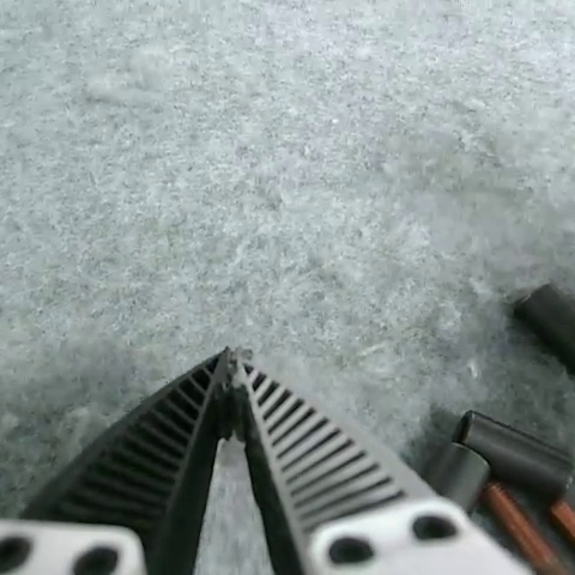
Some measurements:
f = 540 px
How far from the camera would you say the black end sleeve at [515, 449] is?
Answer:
0.168 m
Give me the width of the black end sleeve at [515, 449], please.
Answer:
0.017 m
